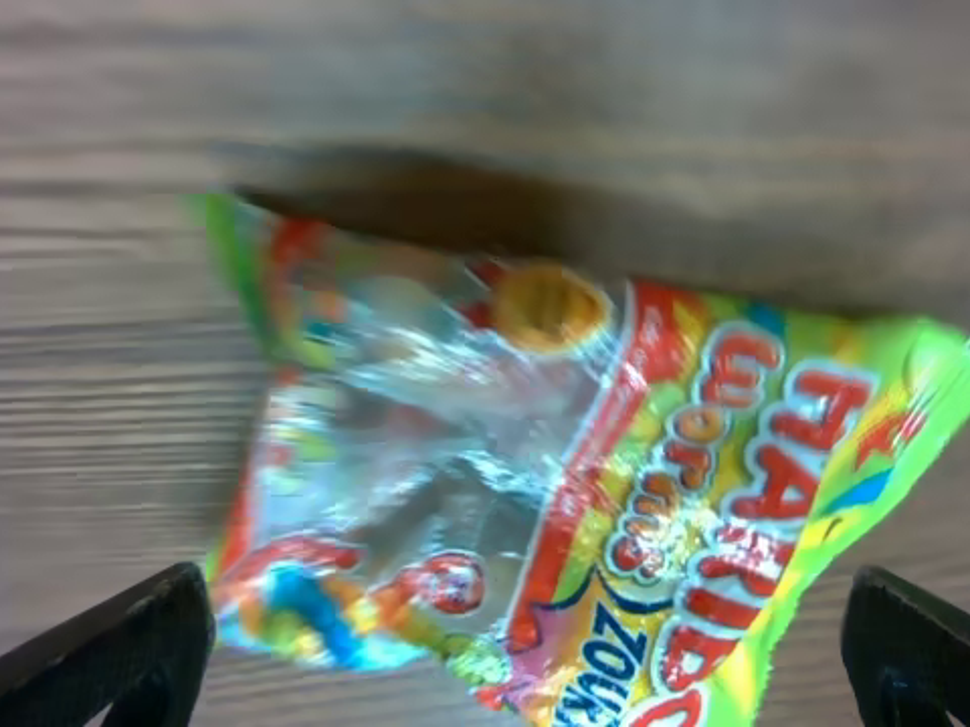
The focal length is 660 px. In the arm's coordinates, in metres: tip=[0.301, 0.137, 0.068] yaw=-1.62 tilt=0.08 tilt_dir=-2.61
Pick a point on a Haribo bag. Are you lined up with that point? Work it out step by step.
Haribo bag: at (589, 465)
Spot straight below the gripper: (515, 425)
Error right in the image ≈ 0.015 m
Error up in the image ≈ -0.009 m
Image right, in the arm's axes = (cos(yaw), sin(yaw)) = (cos(-1.62), sin(-1.62)) = (-0.049, -0.999)
Image up, in the arm's axes = (-sin(yaw), cos(yaw)) = (0.999, -0.049)
Move = error right × image right + error up × image up = 0.015 × (-0.049, -0.999) + (-0.009) × (0.999, -0.049) = (-0.010, -0.015) m
Goal = tip + move = (0.301, 0.137) + (-0.010, -0.015) = (0.291, 0.122) m
Distance to move = √((-0.010)² + (-0.015)²) = 0.018 m
Lined up (within 0.02 m)? 0.018 < 0.02, so yes
